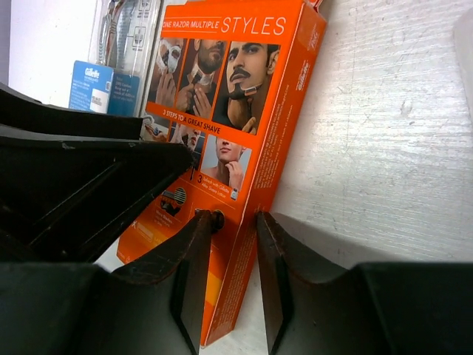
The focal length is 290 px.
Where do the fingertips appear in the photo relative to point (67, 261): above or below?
above
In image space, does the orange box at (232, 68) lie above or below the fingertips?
above
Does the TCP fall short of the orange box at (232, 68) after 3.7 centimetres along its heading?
yes
